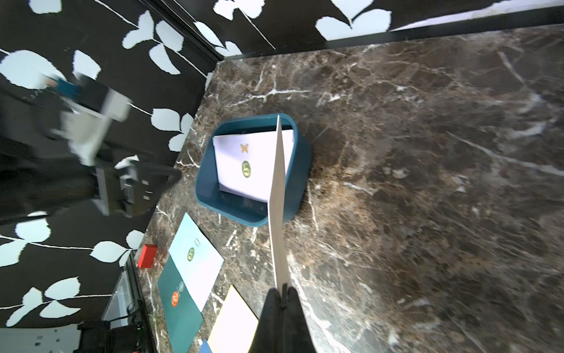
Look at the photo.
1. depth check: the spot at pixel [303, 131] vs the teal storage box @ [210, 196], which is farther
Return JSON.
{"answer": "teal storage box @ [210, 196]"}
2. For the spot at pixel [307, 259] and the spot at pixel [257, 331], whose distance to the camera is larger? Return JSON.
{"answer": "spot at pixel [307, 259]"}
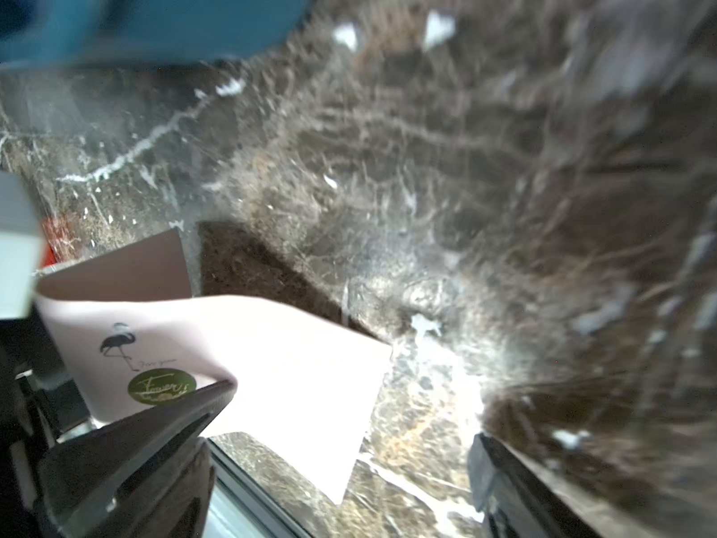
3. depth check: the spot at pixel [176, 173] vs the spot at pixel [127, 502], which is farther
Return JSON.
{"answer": "spot at pixel [176, 173]"}
